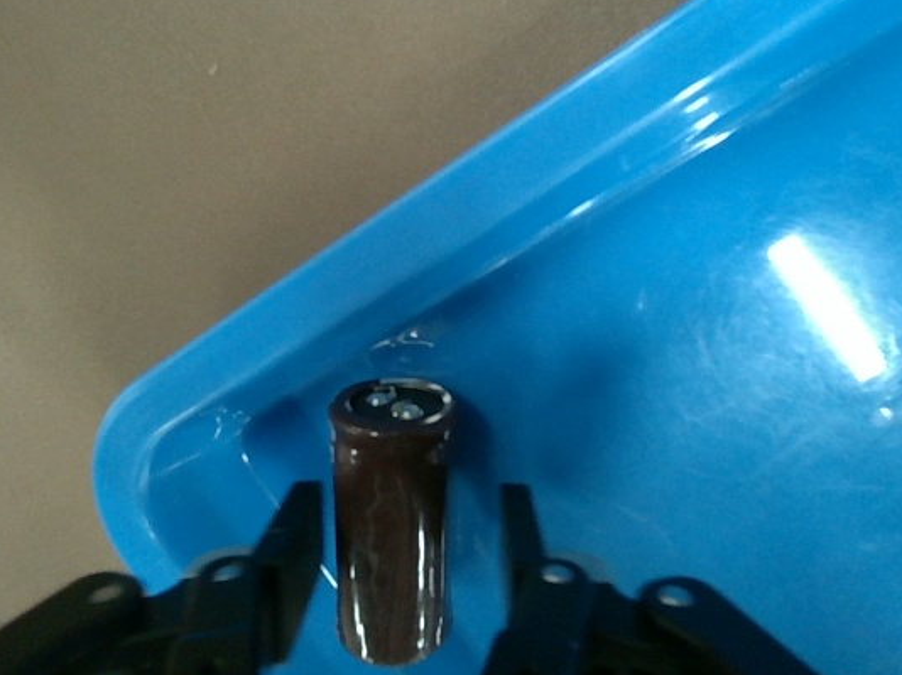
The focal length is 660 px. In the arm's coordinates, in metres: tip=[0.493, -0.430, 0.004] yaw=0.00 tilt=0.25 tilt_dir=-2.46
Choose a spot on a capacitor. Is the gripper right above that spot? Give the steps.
Capacitor: at (391, 515)
Where the gripper would land: (408, 541)
Offset right in the picture ≈ 0.001 m
Offset up in the picture ≈ 0.020 m
Picture right, in the arm's axes = (cos(yaw), sin(yaw)) = (cos(0.00), sin(0.00)) = (1.000, 0.000)
Picture up, in the arm's axes = (-sin(yaw), cos(yaw)) = (0.000, 1.000)
Move = offset right × picture right + offset up × picture up = 0.001 × (1.000, 0.000) + 0.020 × (0.000, 1.000) = (0.001, 0.020) m
New position = tip + move = (0.493, -0.430) + (0.001, 0.020) = (0.494, -0.410) m
Distance to move = √(0.001² + 0.020²) = 0.02002 m
Lined up (within 0.02 m)? 0.02002 ≥ 0.02, so no
